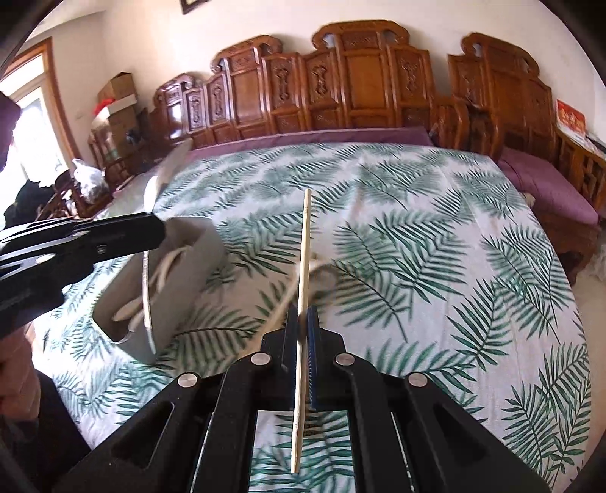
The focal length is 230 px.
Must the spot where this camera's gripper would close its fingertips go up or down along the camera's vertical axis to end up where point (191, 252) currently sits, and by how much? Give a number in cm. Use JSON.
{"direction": "up", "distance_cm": 4.1}

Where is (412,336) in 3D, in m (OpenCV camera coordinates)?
(0.103, 0.075, 0.191)

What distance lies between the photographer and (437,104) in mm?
704

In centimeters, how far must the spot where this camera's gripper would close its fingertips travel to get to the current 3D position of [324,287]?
12.6

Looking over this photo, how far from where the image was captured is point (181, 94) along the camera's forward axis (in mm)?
1272

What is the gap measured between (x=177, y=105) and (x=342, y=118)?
4.223ft

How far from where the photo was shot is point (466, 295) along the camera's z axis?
204 millimetres

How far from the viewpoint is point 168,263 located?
0.297 meters

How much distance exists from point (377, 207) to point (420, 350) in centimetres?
22.8

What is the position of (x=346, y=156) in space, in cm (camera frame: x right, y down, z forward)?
(10.5, -23.5, 51.0)

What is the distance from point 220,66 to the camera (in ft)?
3.546

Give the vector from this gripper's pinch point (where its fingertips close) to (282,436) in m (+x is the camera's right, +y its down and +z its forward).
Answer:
(-0.017, 0.109, 0.018)

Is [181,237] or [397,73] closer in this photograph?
[181,237]

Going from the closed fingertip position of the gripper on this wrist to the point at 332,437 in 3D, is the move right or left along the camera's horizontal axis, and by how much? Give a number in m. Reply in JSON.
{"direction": "right", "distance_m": 0.023}

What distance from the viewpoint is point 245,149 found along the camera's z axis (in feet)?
3.591

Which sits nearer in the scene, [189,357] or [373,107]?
[189,357]

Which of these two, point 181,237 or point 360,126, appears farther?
point 360,126

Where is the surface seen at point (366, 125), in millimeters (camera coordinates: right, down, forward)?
(335, -679, 1050)

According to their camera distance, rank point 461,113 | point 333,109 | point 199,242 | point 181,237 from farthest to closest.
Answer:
point 333,109, point 461,113, point 181,237, point 199,242

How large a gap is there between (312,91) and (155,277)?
1214 mm

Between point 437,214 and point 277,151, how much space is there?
0.474 meters

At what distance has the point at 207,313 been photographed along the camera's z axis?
0.253 metres

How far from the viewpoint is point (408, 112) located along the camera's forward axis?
926 mm

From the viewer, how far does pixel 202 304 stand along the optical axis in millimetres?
265

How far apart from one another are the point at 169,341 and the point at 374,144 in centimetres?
61.7

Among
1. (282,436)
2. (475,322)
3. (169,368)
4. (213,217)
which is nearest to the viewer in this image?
(282,436)

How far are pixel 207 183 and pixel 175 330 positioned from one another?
43.2 centimetres
